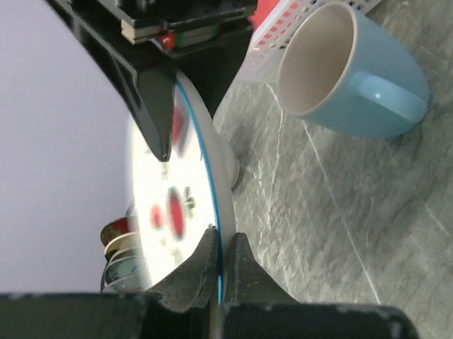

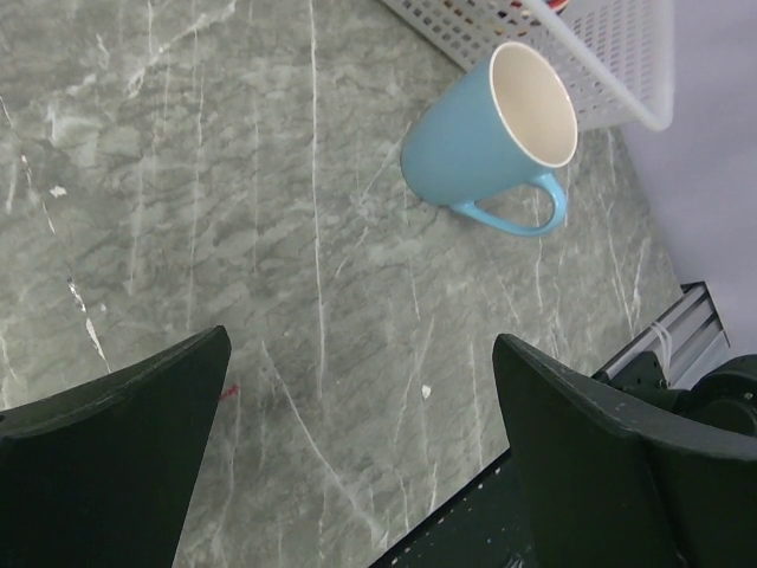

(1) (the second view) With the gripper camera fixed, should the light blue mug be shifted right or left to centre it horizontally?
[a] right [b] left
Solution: [b]
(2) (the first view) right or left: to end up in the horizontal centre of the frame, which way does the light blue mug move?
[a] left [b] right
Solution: [a]
